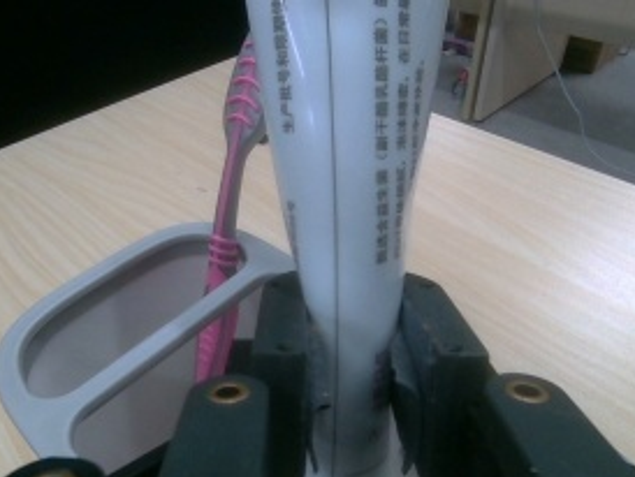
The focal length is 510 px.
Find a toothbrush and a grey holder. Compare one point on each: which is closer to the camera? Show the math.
Toothbrush: at (223, 272), depth ≈ 14.1 cm
Grey holder: at (105, 397), depth ≈ 11.8 cm
Compare the depths: 11.8 < 14.1
Closer: grey holder
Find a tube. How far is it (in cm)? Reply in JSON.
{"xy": [344, 151], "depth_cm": 7.0}
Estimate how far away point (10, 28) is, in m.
0.455
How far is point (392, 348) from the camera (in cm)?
8.7
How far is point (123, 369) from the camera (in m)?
0.121
